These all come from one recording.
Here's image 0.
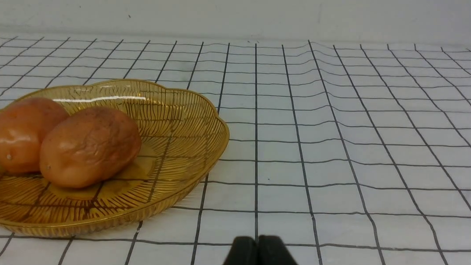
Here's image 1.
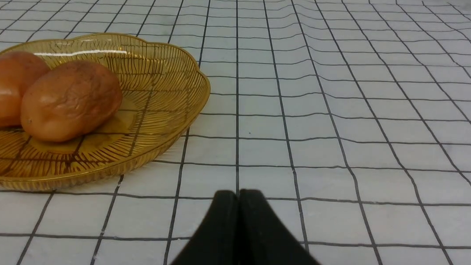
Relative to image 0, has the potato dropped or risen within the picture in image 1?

risen

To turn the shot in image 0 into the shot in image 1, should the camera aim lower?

yes

